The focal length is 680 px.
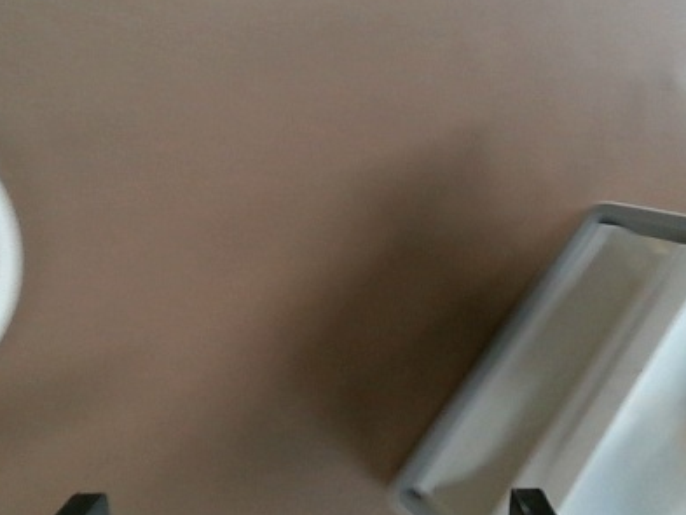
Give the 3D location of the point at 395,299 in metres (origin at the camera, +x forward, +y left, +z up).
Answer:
(0.459, -0.035, -0.028)

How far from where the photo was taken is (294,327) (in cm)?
42.1

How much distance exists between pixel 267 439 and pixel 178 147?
0.193 metres

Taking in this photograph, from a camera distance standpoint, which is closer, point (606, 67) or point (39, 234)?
point (39, 234)

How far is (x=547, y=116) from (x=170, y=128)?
11.00 inches

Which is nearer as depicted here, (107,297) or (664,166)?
(107,297)

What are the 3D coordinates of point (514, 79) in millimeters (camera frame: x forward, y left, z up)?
(465, -118, 123)

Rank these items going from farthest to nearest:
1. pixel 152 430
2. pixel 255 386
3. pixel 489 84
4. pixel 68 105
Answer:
pixel 489 84 > pixel 255 386 > pixel 152 430 > pixel 68 105

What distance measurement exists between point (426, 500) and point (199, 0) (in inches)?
14.08

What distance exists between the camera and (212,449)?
1.347ft

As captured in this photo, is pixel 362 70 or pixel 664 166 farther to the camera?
pixel 664 166

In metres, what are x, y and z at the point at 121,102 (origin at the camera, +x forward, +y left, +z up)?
(0.334, 0.109, 0.077)

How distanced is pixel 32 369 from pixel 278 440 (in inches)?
6.30

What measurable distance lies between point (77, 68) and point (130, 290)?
0.115 meters

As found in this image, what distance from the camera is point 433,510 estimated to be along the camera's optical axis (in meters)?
0.473

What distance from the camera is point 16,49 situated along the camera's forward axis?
0.305 metres

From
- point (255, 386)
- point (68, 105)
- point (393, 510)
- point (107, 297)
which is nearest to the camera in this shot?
point (68, 105)

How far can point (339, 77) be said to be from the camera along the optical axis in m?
0.394

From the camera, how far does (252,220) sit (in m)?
0.387

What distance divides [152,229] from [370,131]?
145mm

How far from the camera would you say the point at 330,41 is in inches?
15.18

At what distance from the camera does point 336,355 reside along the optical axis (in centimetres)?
44.4

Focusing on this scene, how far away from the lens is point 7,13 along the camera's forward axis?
29.9 cm
